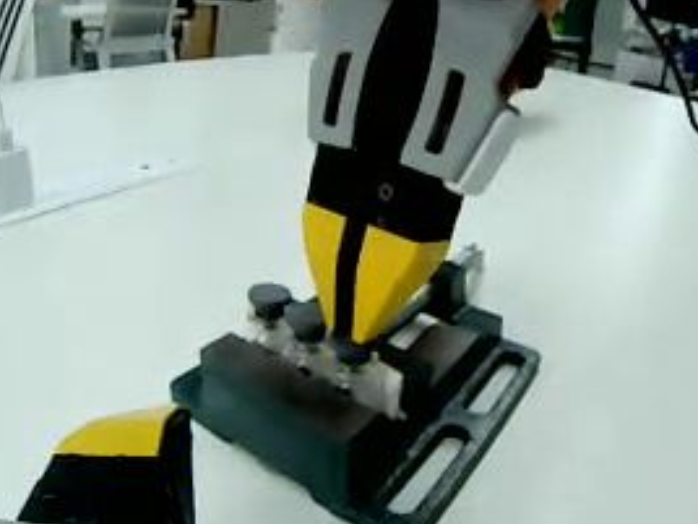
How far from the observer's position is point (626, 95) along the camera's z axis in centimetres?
144.1

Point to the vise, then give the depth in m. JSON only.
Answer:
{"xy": [368, 415], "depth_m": 0.198}

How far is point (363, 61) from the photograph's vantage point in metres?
0.175

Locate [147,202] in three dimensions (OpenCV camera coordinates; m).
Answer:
(-0.180, -0.047, 0.464)

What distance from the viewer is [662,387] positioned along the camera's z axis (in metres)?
0.278

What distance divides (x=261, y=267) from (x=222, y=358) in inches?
6.56

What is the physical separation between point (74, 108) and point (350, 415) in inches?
29.43

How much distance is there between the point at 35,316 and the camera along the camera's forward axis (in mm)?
296

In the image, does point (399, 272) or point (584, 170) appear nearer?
point (399, 272)

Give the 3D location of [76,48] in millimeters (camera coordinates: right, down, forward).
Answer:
(-1820, -1269, 3063)

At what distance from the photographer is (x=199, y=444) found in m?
0.232

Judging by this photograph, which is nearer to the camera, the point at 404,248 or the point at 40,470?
the point at 404,248

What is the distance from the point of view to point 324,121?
0.190 metres

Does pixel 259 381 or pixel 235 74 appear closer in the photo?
pixel 259 381

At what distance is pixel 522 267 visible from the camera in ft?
1.357

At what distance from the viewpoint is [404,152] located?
6.66 inches

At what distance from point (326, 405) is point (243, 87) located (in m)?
0.885

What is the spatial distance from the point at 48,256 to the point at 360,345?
0.276 meters
